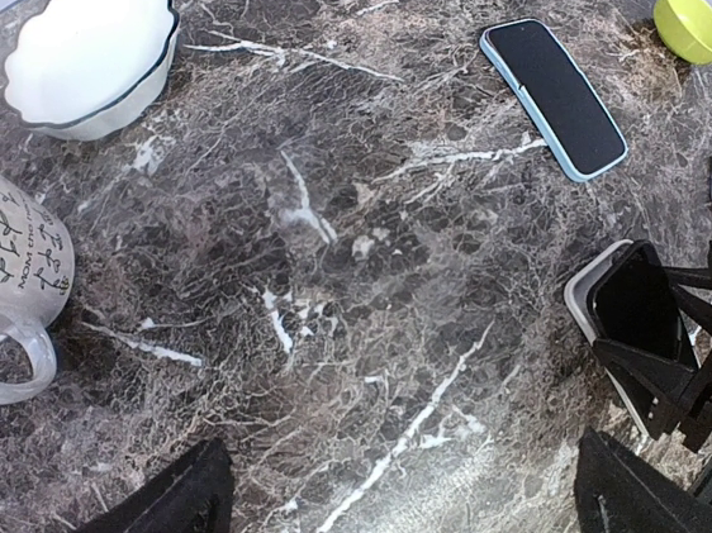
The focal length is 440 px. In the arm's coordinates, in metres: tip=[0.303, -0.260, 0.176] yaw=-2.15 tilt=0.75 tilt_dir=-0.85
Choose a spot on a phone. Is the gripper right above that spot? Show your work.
Phone: at (555, 94)
Going straight down, the gripper lands at: (338, 406)
Offset right in the image ≈ 0.168 m
Offset up in the image ≈ 0.232 m
Image right, in the arm's axes = (cos(yaw), sin(yaw)) = (cos(-2.15), sin(-2.15)) = (-0.547, -0.837)
Image up, in the arm's axes = (-sin(yaw), cos(yaw)) = (0.837, -0.547)
Move = offset right × image right + offset up × image up = 0.168 × (-0.547, -0.837) + 0.232 × (0.837, -0.547) = (0.102, -0.268) m
Goal = tip + move = (0.303, -0.260) + (0.102, -0.268) = (0.405, -0.528) m
Length of the move = √(0.102² + (-0.268)²) = 0.287 m
Lined up (within 0.02 m)? 0.287 ≥ 0.02, so no
